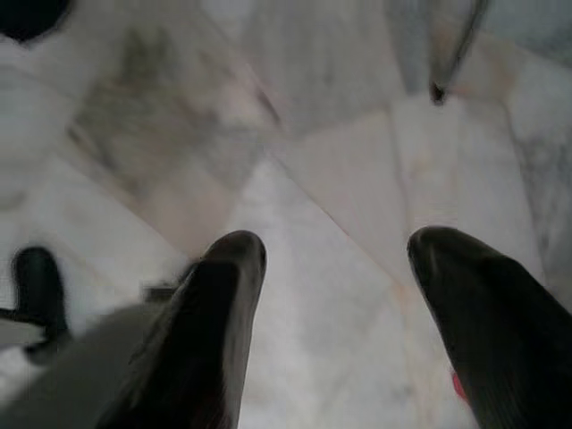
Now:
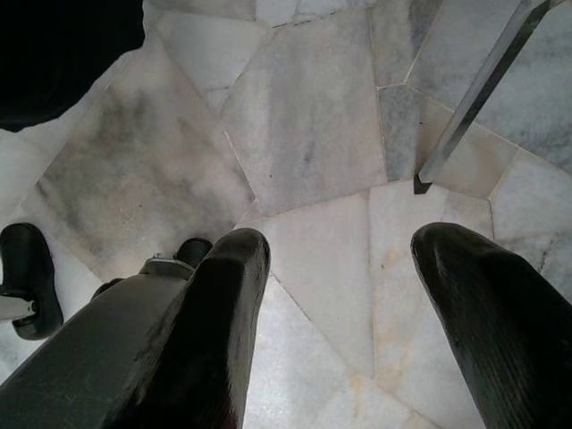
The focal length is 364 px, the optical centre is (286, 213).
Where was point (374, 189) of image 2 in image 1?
[395, 103]
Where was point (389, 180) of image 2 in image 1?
[407, 94]
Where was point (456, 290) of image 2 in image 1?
on the gripper
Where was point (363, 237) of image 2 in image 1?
[389, 150]
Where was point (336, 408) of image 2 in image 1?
[384, 322]
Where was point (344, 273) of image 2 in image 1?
[376, 188]
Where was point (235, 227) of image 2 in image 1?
[266, 152]
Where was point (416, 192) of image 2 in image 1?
[435, 103]
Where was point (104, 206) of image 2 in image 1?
[136, 144]
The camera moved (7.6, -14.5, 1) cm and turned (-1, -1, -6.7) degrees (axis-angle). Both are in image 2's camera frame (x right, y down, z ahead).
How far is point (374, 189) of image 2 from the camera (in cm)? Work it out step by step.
Match in image 1: (395, 103)
Lens distortion: small
Without the rotation = (395, 103) rotated by (1, 1, 6.7) degrees = (415, 109)
Shift in y = 109 - 189 = -80 px
Pixels from centre = 109 - 213 = -104 px
Depth = (focal length * move down - pixels from centre * move ahead) / shift = (364 * (-14.5) - (-104) * 1) / (-80) = (-5278 - (-104)) / (-80) = -5174 / (-80) = 64.7 cm
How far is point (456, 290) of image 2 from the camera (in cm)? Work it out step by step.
Match in image 1: it moves with the camera, so can't triangulate
Depth ~ 7.8 cm
